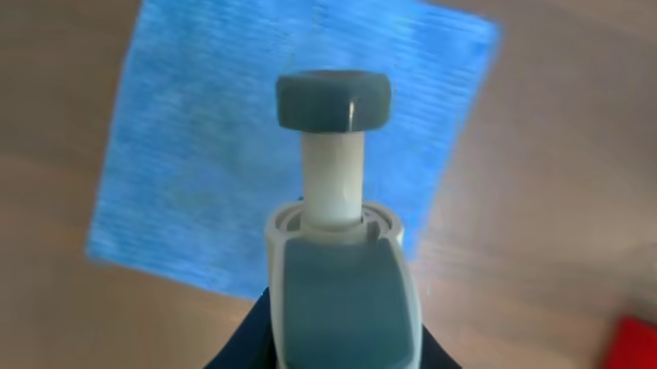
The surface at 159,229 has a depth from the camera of 308mm.
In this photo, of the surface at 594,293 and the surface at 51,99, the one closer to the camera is the surface at 51,99.
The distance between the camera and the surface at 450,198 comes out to 323mm.
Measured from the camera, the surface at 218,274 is 317mm away.
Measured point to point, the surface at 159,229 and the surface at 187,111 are 112mm apart.
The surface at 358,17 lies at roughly 293mm from the camera.
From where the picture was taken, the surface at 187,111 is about 297mm away.
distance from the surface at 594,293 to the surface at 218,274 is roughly 388mm
